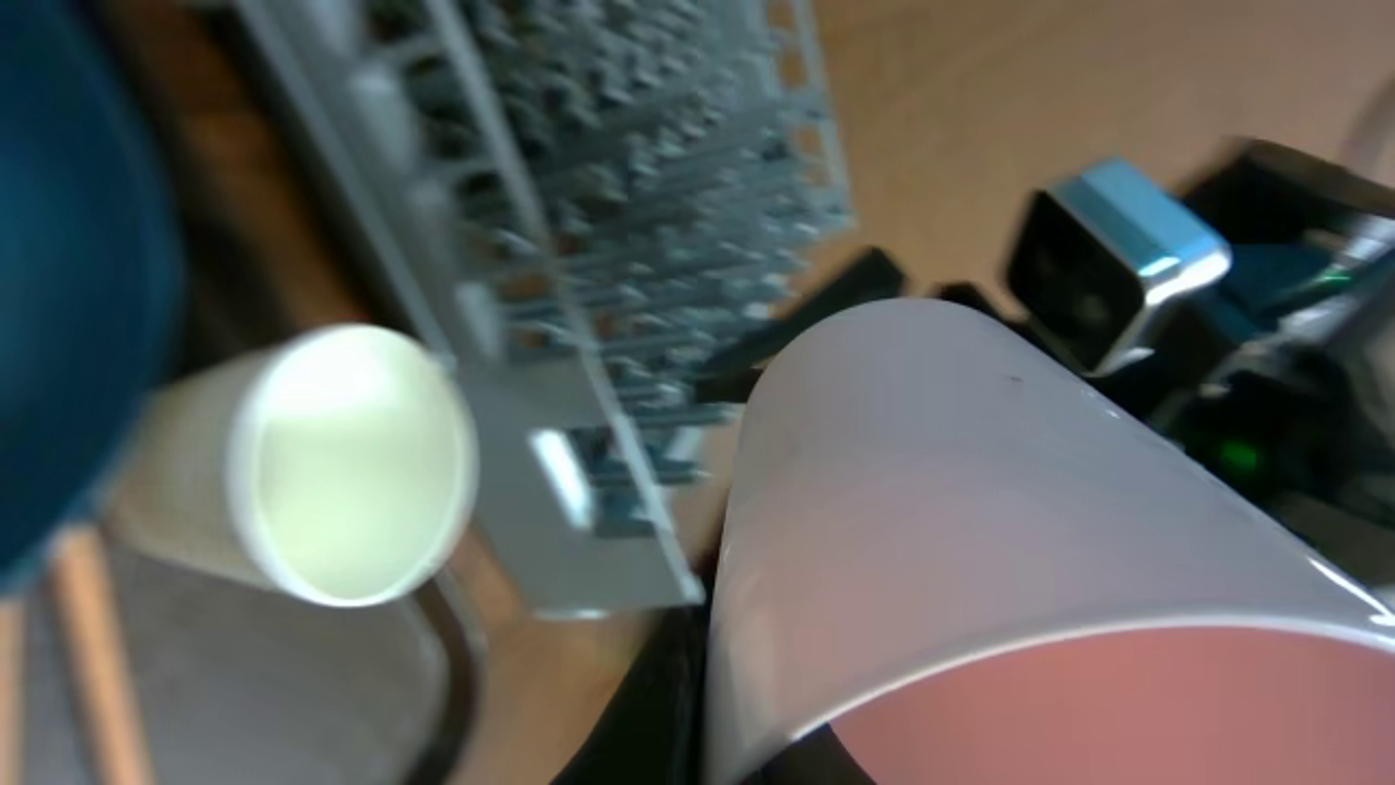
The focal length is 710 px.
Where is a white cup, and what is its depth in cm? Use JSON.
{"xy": [297, 478], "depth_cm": 18.2}
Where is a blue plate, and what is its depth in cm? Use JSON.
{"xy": [90, 247], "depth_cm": 18.1}
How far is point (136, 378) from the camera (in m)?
0.177
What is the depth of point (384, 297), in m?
0.297
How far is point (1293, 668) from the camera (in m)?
0.087
